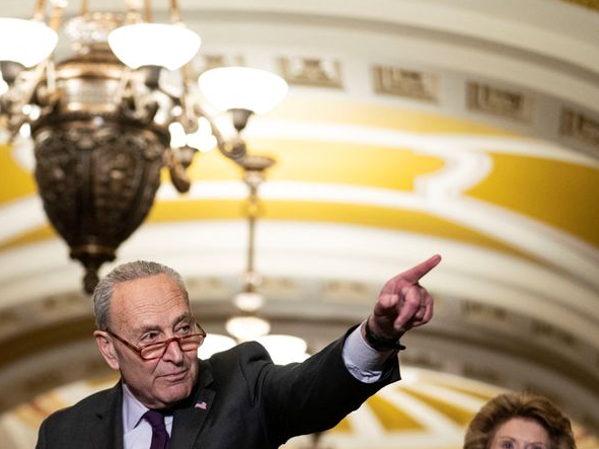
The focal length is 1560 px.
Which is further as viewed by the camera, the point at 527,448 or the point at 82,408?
the point at 527,448

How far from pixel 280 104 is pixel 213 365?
297 inches

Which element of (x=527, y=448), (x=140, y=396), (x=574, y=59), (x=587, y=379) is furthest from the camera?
(x=587, y=379)

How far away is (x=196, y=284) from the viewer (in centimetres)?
1484

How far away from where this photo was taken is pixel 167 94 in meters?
6.87

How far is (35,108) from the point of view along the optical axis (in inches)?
281

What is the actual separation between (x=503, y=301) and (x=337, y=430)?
33.0 feet

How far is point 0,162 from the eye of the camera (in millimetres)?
11859

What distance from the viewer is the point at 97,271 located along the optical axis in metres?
6.87

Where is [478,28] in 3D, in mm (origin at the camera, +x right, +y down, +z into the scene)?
(964, -1051, 8399)

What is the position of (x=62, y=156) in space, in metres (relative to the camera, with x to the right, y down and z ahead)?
(-1.03, -0.29, 6.76)

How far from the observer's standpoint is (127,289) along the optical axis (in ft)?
10.2

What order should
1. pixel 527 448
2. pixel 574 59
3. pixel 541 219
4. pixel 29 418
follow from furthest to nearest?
pixel 29 418 → pixel 541 219 → pixel 574 59 → pixel 527 448

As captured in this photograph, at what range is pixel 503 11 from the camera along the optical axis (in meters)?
8.28

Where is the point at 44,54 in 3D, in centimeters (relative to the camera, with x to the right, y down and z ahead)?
(-109, -73, 664)

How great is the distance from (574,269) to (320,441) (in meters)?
9.22

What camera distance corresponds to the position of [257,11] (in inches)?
337

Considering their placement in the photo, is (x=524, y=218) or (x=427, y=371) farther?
(x=427, y=371)

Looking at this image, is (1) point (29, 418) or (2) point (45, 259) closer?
(2) point (45, 259)

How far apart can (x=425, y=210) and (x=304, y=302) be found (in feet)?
9.07

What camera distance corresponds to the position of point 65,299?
49.4ft

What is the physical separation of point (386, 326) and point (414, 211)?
10397 mm

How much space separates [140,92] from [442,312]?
27.9 feet
